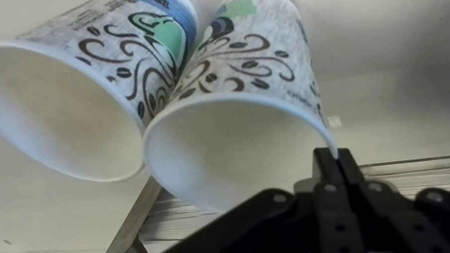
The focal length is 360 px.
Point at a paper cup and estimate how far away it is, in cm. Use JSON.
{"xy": [73, 83], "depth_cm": 21.5}
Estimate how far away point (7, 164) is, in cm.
44.6
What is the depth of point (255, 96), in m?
0.132
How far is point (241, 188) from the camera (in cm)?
18.6
